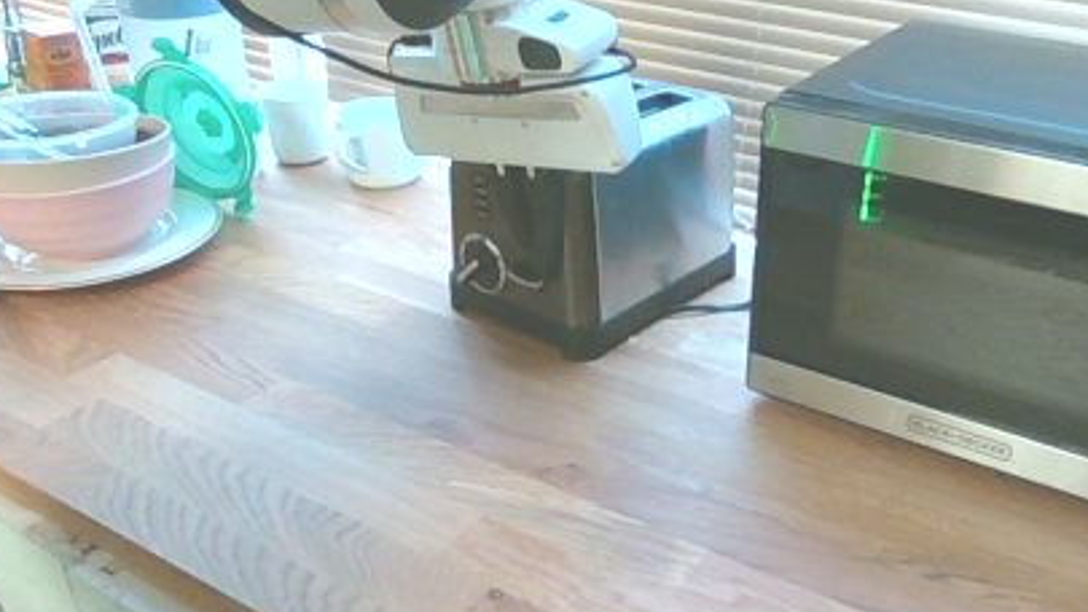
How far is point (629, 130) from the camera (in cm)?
73.7
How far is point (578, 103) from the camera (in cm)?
73.4
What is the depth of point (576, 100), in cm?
73.4
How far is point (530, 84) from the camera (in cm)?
72.7
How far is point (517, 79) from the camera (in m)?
0.743
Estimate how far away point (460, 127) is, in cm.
79.4
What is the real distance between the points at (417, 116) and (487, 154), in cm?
6.4
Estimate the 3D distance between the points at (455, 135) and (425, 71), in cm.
5.1
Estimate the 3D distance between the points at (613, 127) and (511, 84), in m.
0.081
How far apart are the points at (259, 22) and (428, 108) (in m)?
0.148
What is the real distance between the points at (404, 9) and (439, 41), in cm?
11.3
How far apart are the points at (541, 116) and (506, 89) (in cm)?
3.0
